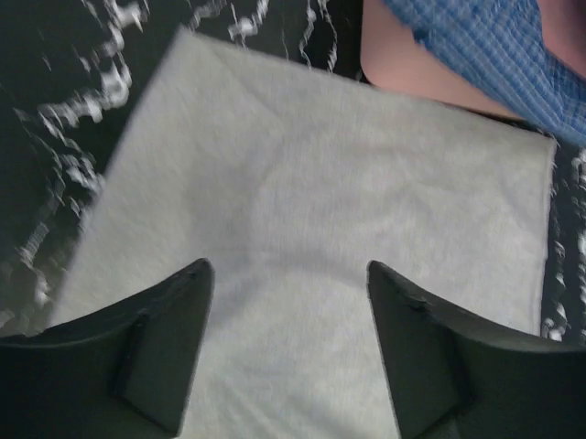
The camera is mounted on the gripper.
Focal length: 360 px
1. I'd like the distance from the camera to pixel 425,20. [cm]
Roughly 19.6 centimeters.
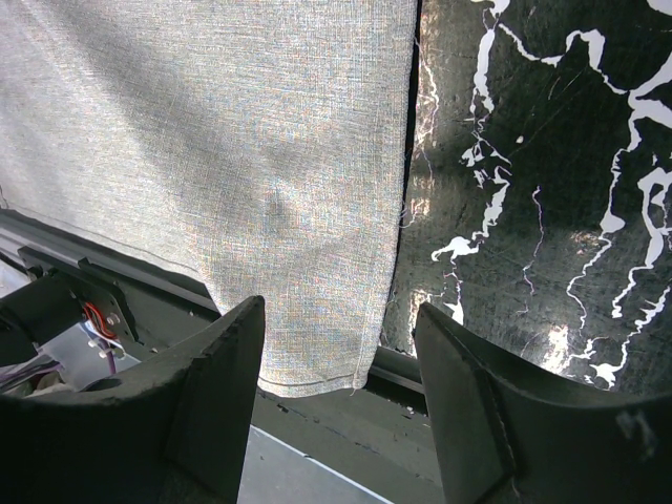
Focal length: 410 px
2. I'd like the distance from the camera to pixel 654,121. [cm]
Roughly 12.2 centimeters.
